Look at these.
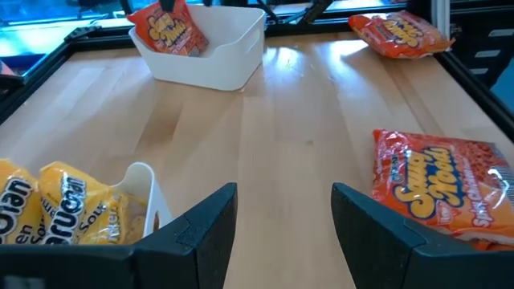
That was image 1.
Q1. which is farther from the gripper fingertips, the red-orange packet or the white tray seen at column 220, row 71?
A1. The red-orange packet

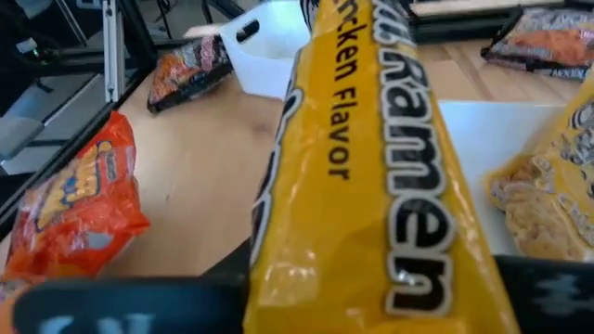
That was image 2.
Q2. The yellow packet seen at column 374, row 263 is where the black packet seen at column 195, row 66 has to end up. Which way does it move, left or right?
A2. Right

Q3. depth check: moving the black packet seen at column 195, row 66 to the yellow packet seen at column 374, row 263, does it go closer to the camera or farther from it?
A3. Closer

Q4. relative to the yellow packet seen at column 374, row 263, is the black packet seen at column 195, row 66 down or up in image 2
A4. Up

